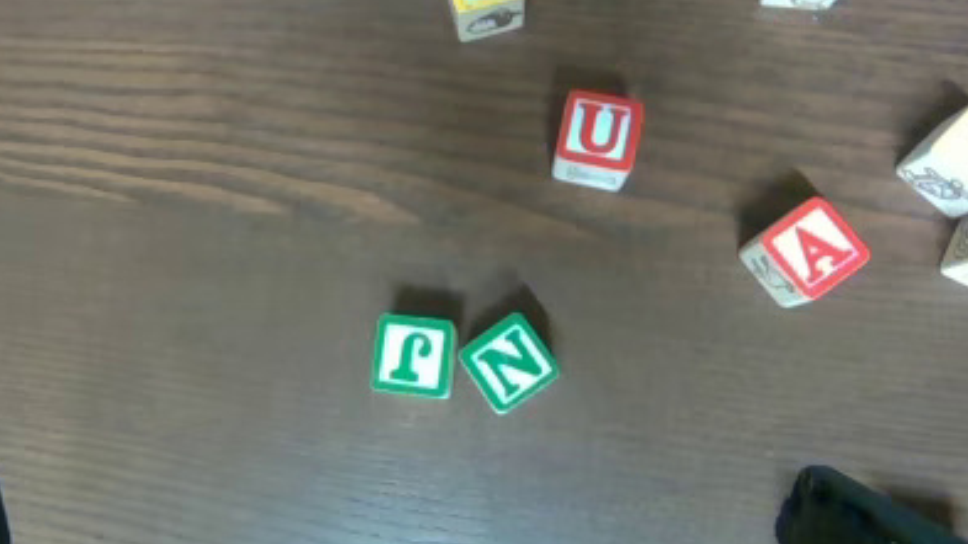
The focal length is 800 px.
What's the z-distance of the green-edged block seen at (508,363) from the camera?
About 30.9 cm from the camera.
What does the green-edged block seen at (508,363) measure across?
Maybe 2.8 cm.
